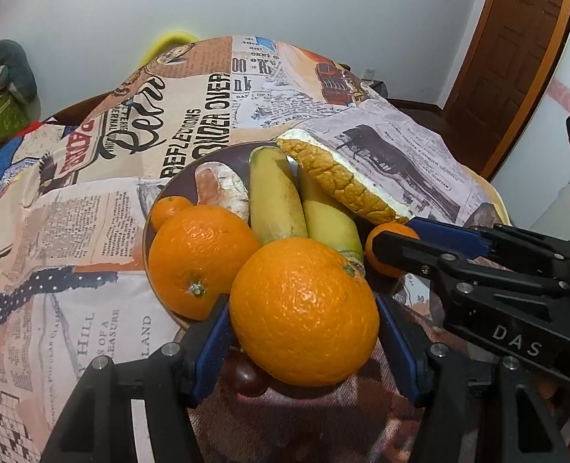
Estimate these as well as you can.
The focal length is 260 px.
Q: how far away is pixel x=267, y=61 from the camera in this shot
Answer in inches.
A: 19.2 in
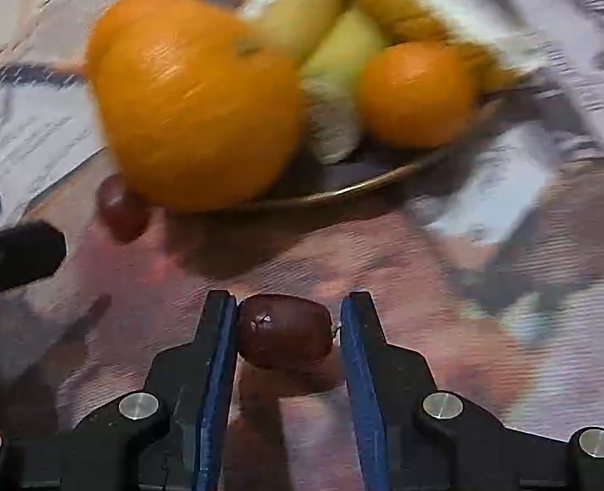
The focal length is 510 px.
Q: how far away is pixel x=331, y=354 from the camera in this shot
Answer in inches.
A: 5.6 in
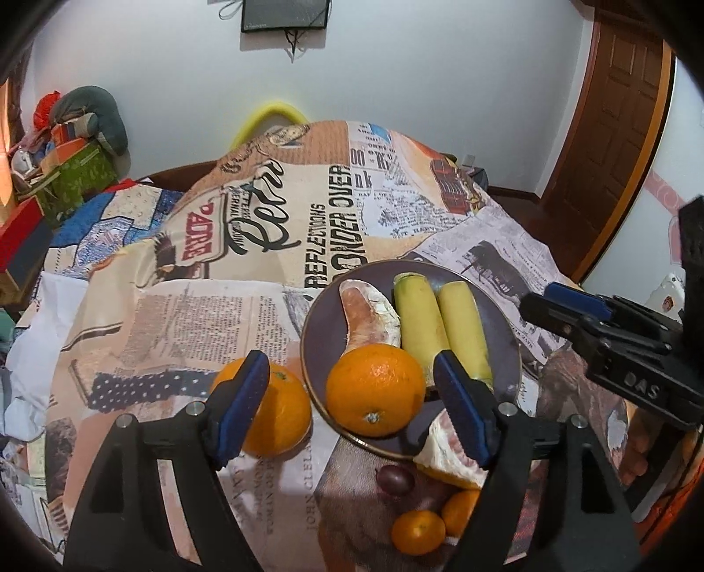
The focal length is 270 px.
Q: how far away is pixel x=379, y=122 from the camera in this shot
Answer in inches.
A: 52.1 in
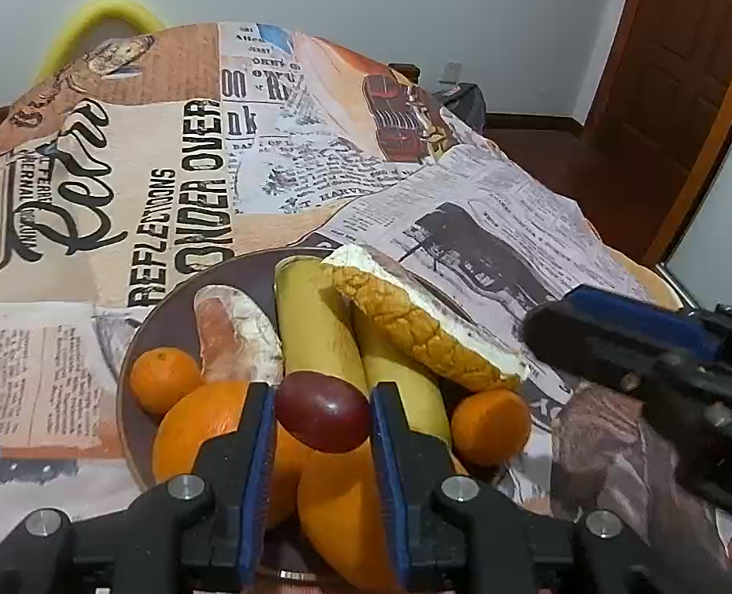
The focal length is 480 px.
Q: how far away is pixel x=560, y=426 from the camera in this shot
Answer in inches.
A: 9.6 in
